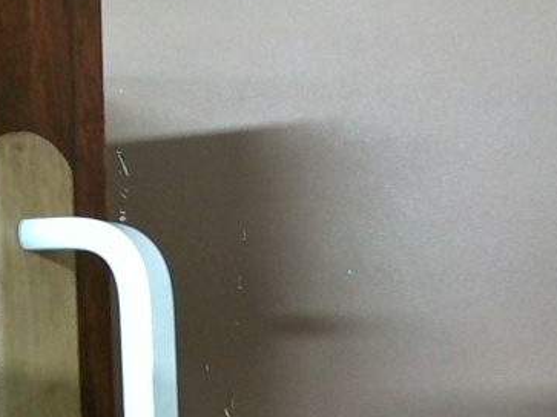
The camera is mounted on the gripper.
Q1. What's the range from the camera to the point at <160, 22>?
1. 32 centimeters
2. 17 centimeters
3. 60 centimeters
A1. 1.

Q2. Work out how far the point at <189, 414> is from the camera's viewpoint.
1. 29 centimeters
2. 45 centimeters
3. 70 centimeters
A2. 1.

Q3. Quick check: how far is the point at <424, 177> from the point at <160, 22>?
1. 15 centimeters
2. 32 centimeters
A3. 1.

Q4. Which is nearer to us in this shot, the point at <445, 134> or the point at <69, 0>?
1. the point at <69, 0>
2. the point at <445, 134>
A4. 1.

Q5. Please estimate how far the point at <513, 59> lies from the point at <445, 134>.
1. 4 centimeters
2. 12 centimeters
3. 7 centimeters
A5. 1.

